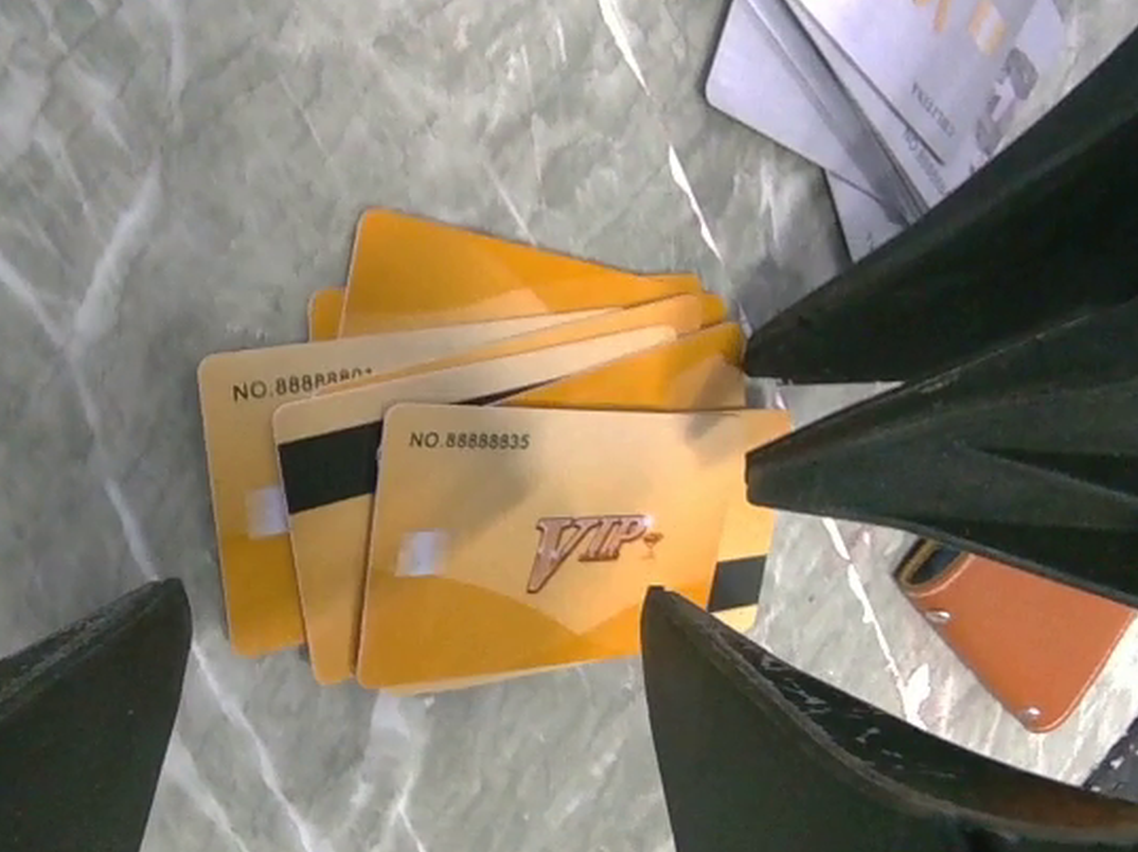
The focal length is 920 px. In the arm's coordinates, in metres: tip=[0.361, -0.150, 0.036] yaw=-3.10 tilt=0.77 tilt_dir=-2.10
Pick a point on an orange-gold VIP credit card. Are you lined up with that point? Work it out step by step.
Orange-gold VIP credit card: at (547, 505)
Going straight down, the gripper lands at: (368, 573)
Offset right in the image ≈ 0.036 m
Offset up in the image ≈ 0.008 m
Image right, in the arm's axes = (cos(yaw), sin(yaw)) = (cos(-3.10), sin(-3.10)) = (-0.999, -0.042)
Image up, in the arm's axes = (-sin(yaw), cos(yaw)) = (0.042, -0.999)
Move = offset right × image right + offset up × image up = 0.036 × (-0.999, -0.042) + 0.008 × (0.042, -0.999) = (-0.036, -0.010) m
Target = tip + move = (0.361, -0.150) + (-0.036, -0.010) = (0.325, -0.160) m
Length of the move = √((-0.036)² + (-0.010)²) = 0.037 m
Lined up (within 0.02 m)? 0.037 ≥ 0.02, so no
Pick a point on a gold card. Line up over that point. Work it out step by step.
Gold card: at (329, 429)
Going straight down, the gripper lands at: (368, 573)
Offset right in the image ≈ -0.007 m
Offset up in the image ≈ 0.026 m
Image right, in the arm's axes = (cos(yaw), sin(yaw)) = (cos(-3.10), sin(-3.10)) = (-0.999, -0.042)
Image up, in the arm's axes = (-sin(yaw), cos(yaw)) = (0.042, -0.999)
Move = offset right × image right + offset up × image up = -0.007 × (-0.999, -0.042) + 0.026 × (0.042, -0.999) = (0.008, -0.026) m
Target = tip + move = (0.361, -0.150) + (0.008, -0.026) = (0.369, -0.176) m
Length of the move = √(0.008² + (-0.026)²) = 0.027 m
Lined up already (within 0.02 m)? 0.027 ≥ 0.02, so no
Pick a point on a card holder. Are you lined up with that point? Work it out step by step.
Card holder: at (1028, 630)
Going straight down, the gripper lands at: (368, 573)
Offset right in the image ≈ 0.210 m
Offset up in the image ≈ -0.050 m
Image right, in the arm's axes = (cos(yaw), sin(yaw)) = (cos(-3.10), sin(-3.10)) = (-0.999, -0.042)
Image up, in the arm's axes = (-sin(yaw), cos(yaw)) = (0.042, -0.999)
Move = offset right × image right + offset up × image up = 0.210 × (-0.999, -0.042) + (-0.050) × (0.042, -0.999) = (-0.212, 0.041) m
Target = tip + move = (0.361, -0.150) + (-0.212, 0.041) = (0.149, -0.109) m
Length of the move = √((-0.212)² + 0.041²) = 0.216 m
Lined up (within 0.02 m)? 0.216 ≥ 0.02, so no
